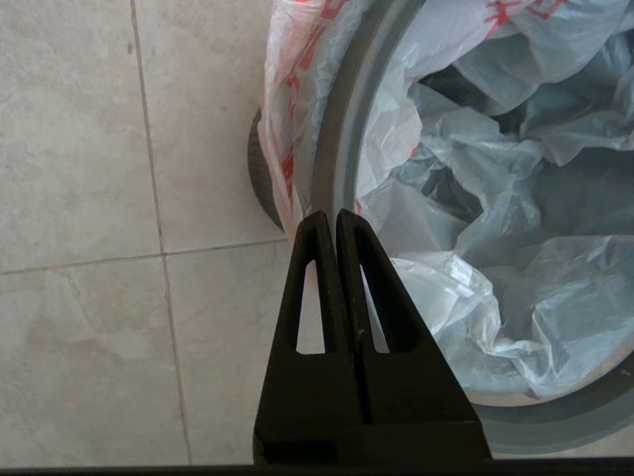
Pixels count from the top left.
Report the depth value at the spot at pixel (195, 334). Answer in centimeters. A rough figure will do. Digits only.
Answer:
45
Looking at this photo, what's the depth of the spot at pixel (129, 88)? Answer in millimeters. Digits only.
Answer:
396
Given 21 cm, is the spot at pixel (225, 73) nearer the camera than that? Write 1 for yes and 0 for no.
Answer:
0
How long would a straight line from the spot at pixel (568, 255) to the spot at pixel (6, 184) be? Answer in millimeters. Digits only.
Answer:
446
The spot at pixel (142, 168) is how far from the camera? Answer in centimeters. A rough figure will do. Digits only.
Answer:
41
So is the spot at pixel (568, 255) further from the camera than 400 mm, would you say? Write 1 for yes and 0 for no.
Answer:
0
